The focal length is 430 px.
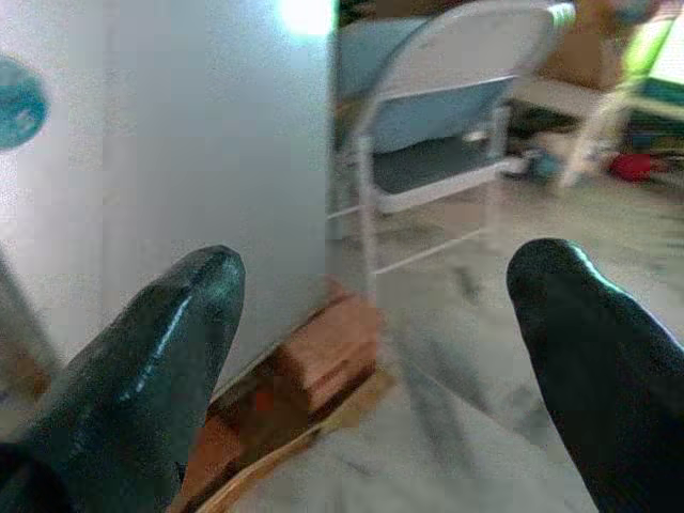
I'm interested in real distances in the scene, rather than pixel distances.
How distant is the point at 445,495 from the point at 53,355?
708 millimetres

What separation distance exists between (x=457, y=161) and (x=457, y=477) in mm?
664

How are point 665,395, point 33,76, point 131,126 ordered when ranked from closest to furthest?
point 665,395, point 33,76, point 131,126

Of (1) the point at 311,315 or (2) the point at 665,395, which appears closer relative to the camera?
(2) the point at 665,395

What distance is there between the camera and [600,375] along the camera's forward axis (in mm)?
72

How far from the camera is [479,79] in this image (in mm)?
873

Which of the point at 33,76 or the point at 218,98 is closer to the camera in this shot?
the point at 33,76

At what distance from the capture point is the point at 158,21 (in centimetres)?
38.3

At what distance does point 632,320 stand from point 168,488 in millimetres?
80

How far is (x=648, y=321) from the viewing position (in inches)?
2.73

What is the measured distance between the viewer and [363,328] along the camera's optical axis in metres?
0.867

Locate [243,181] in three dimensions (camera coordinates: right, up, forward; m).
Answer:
(-0.125, 0.090, 0.555)

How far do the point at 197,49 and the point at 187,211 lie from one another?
0.564 feet

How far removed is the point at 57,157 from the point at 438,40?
0.592m

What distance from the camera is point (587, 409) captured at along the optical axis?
2.96 inches

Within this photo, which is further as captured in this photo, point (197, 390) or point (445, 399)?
point (445, 399)

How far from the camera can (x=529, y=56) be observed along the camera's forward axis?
90.0cm

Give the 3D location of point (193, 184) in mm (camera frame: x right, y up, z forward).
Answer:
(-167, 76, 491)

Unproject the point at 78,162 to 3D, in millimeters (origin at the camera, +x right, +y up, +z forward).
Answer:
(-228, 77, 376)

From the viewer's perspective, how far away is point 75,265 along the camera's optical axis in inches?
16.22

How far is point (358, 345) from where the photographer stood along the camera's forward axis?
0.868 m

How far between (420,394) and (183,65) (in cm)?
80.4

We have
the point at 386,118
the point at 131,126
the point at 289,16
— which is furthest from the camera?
the point at 386,118
